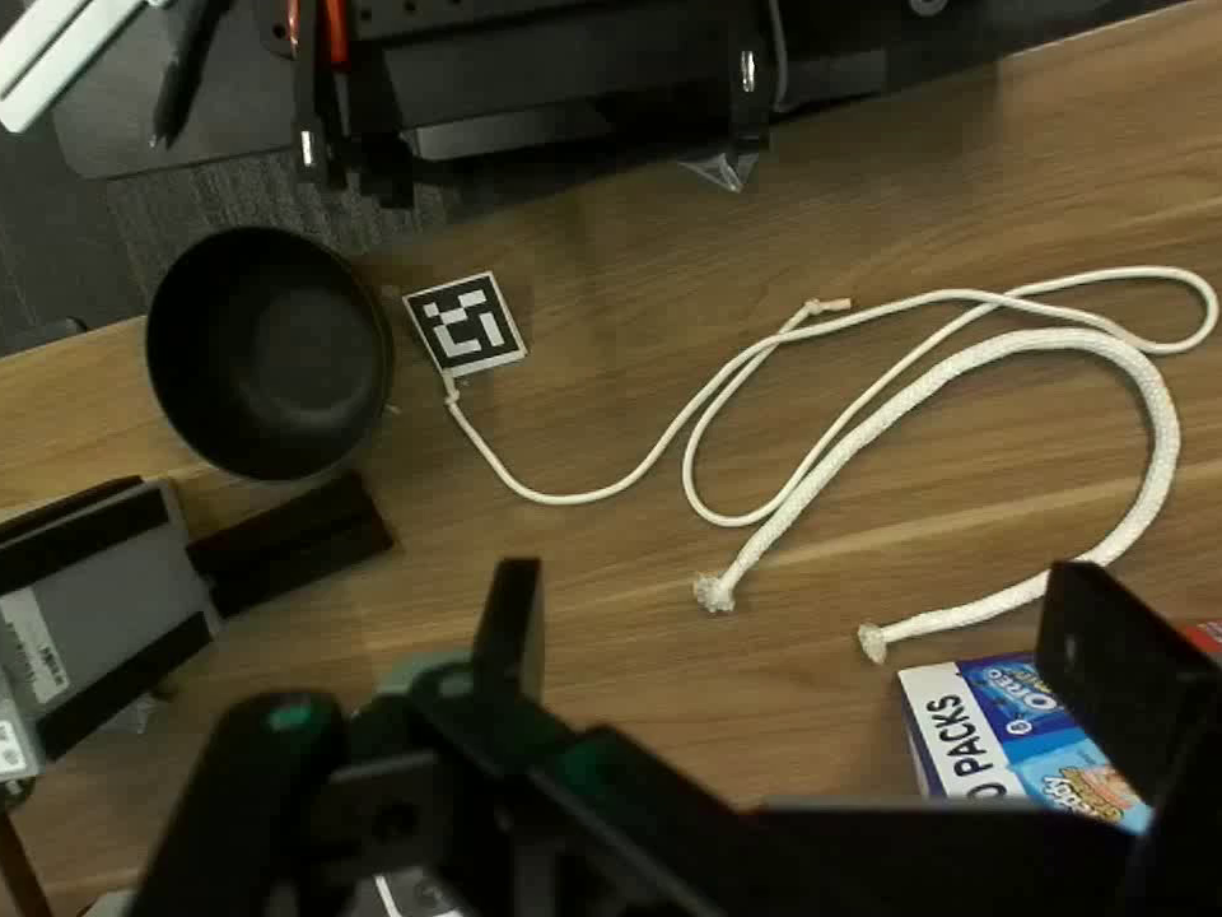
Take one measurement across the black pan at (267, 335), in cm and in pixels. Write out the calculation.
Actual size ≈ 17.2 cm
Edge pixels: (269, 229), (269, 479)
Size in the image = 479 - 229 = 250 px
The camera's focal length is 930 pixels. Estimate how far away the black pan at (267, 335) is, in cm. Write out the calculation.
Depth = focal length · actual size / size in the image = 930 · 17.2 / 250 = 64.0 cm
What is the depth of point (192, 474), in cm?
72.2
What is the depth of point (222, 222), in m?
1.524
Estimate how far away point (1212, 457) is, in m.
0.622
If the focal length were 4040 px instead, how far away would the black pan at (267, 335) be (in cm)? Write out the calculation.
Depth = focal length · actual size / size in the image = 4040 · 17.2 / 250 = 278.0 cm
